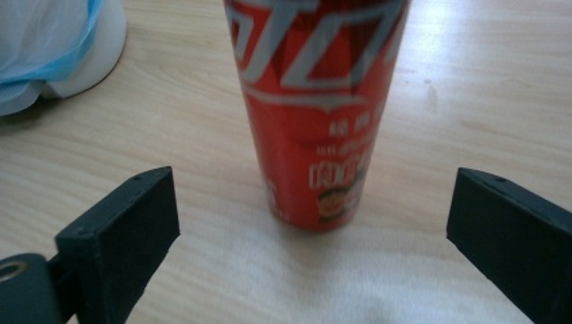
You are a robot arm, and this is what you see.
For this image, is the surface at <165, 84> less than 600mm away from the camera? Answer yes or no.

Yes

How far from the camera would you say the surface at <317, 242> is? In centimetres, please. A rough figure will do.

~16cm

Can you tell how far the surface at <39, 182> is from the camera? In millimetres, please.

~198mm

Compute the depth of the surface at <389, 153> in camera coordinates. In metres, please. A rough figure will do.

~0.20m

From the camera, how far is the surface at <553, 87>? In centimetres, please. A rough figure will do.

~23cm

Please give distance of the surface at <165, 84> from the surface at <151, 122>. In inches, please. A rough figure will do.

~2in

